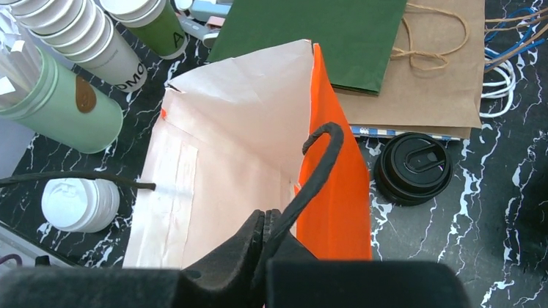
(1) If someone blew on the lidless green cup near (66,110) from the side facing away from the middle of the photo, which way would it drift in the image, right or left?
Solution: right
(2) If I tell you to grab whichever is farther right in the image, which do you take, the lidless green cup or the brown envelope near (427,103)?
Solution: the brown envelope
